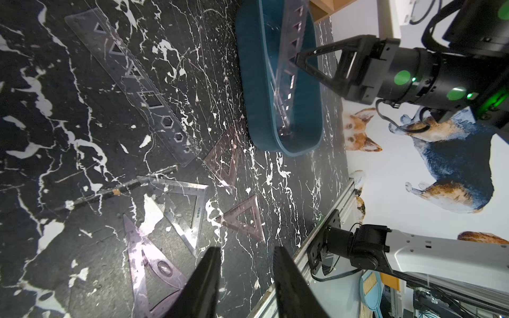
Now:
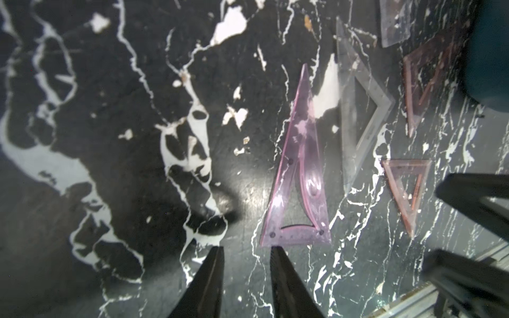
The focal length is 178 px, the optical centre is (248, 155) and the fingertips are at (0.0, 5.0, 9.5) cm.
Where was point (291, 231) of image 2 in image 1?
[161, 305]
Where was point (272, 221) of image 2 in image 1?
[141, 311]
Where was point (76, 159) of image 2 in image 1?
out of view
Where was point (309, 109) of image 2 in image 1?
[140, 233]
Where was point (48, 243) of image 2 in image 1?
out of view
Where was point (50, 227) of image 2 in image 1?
out of view
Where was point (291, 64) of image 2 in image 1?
[113, 220]
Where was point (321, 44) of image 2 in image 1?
[133, 195]
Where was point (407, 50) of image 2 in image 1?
[204, 155]
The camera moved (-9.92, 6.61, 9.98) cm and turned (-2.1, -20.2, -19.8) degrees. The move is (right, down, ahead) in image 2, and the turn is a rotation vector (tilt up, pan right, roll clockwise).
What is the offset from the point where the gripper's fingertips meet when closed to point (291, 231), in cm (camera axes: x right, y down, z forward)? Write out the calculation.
In image 1: (161, 305)
Lens distortion: small
Corrected for the turn = (161, 305) rotated by (2.1, 20.2, 19.8) degrees = (194, 253)
Disparity in x = 194 - 291 = -97 px
Pixels from centre = 194 - 248 = -54 px
Depth = (focal length * move right - pixels from centre * move ahead) / disparity = (178 * (-9.92) - (-54) * 9.98) / (-97) = (-1765.76 - (-538.92)) / (-97) = -1226.84 / (-97) = 12.6 cm
Right of the camera ~ 3.1 cm
Down from the camera ~ 5.1 cm
Offset = (right, down, depth) - fingertips = (3.1, 5.1, 12.6) - (0.0, 5.0, 9.5) = (3.1, 0.1, 3.1) cm
Between the fingers? no
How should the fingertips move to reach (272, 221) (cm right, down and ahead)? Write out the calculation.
In image 1: (141, 311)
Lens distortion: small
Corrected for the turn = (141, 311) rotated by (2.1, 20.2, 19.8) degrees = (180, 249)
Disparity in x = 180 - 272 = -92 px
Pixels from centre = 180 - 248 = -68 px
Depth = (focal length * move right - pixels from centre * move ahead) / disparity = (178 * (-9.92) - (-68) * 9.98) / (-92) = (-1765.76 - (-678.64)) / (-92) = -1087.12 / (-92) = 11.8 cm
Right of the camera ~ 1.6 cm
Down from the camera ~ 4.1 cm
Offset = (right, down, depth) - fingertips = (1.6, 4.1, 11.8) - (0.0, 5.0, 9.5) = (1.6, -0.9, 2.3) cm
Between the fingers? no
